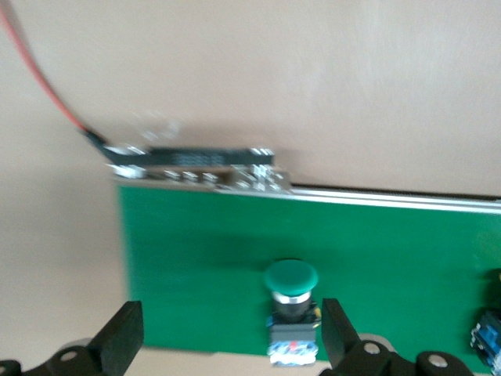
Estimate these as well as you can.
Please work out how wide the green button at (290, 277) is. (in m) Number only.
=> 0.028
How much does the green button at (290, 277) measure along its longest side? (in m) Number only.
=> 0.040
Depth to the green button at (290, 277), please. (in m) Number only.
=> 0.234
